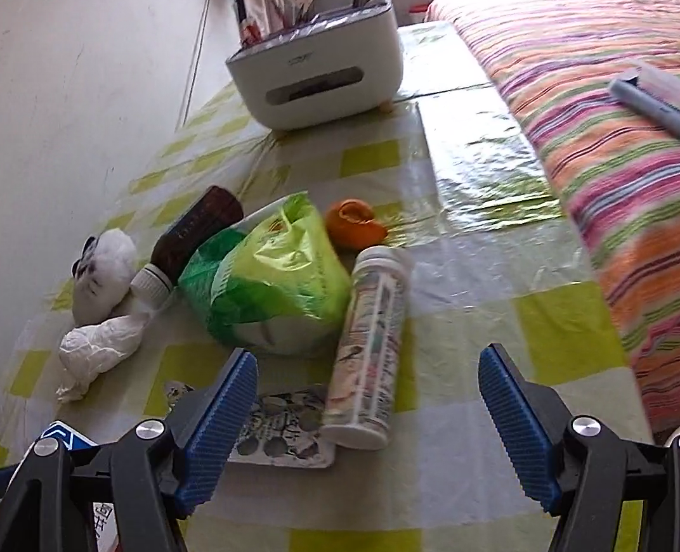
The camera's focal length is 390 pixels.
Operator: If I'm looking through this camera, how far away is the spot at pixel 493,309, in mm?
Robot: approximately 196 mm
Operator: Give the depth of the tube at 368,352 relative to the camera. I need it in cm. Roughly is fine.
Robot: approximately 17 cm
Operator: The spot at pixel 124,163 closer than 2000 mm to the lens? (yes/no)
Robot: yes
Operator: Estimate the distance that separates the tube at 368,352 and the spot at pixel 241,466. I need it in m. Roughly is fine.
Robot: approximately 0.09 m
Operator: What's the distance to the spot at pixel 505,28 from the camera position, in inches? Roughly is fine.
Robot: approximately 23 in
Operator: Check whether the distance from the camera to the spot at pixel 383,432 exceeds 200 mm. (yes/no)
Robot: no
